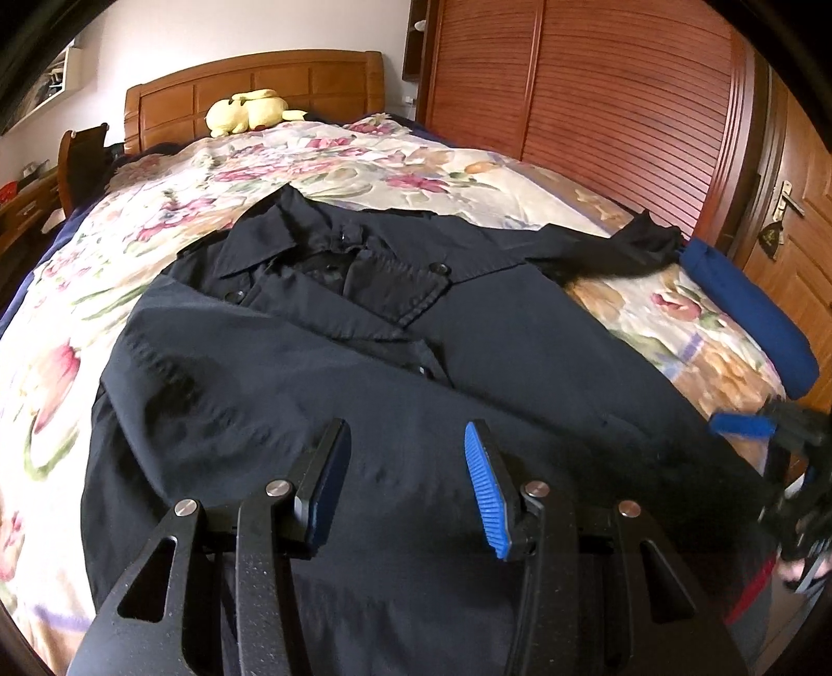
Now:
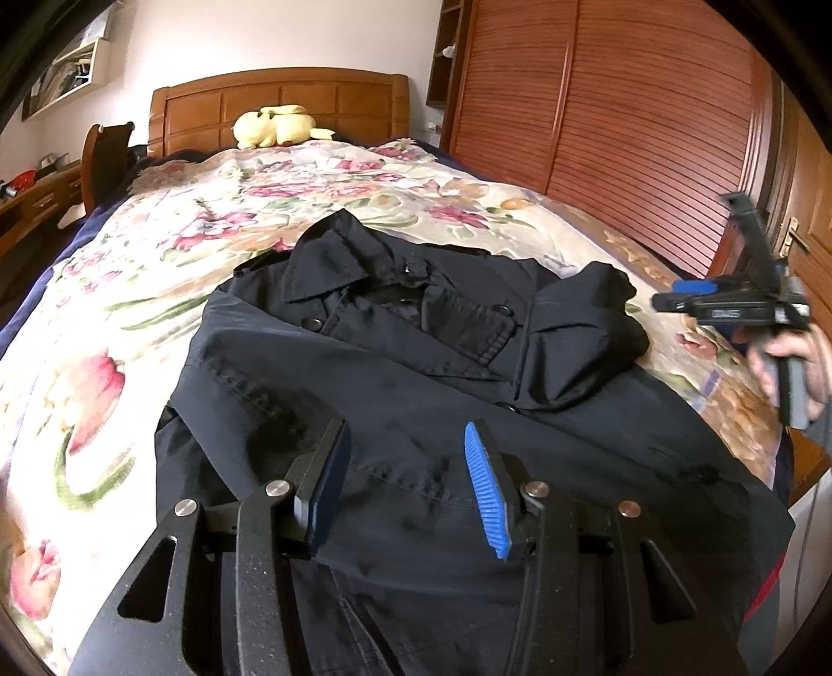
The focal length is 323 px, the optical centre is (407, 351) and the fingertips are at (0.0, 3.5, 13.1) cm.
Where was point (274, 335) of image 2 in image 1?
[188, 308]
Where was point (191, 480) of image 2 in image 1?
[106, 444]
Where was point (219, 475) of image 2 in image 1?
[126, 439]
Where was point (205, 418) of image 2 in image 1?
[118, 388]
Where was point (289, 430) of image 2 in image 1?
[186, 396]
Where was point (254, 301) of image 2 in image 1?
[187, 280]
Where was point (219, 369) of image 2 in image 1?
[136, 344]
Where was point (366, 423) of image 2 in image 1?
[257, 386]
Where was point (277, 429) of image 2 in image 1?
[172, 394]
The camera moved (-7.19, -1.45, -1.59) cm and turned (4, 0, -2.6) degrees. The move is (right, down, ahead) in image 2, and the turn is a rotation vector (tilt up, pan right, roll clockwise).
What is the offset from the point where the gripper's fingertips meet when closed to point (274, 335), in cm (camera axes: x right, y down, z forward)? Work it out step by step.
In image 1: (188, 308)
Lens distortion: too large to triangulate
Depth ≈ 22.8 cm
Right of the camera ≈ -10.0 cm
Down from the camera ≈ -1.2 cm
Offset = (right, down, depth) - fingertips = (-10.0, -1.2, 22.8) - (0.0, 3.5, 13.1) = (-10.0, -4.7, 9.7) cm
Between the fingers? no
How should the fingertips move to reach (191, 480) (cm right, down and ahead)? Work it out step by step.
In image 1: (106, 444)
Lens distortion: too large to triangulate
Depth ≈ 14.3 cm
Right of the camera ≈ -12.4 cm
Down from the camera ≈ 7.4 cm
Offset = (right, down, depth) - fingertips = (-12.4, 7.4, 14.3) - (0.0, 3.5, 13.1) = (-12.4, 3.9, 1.2) cm
Between the fingers? no
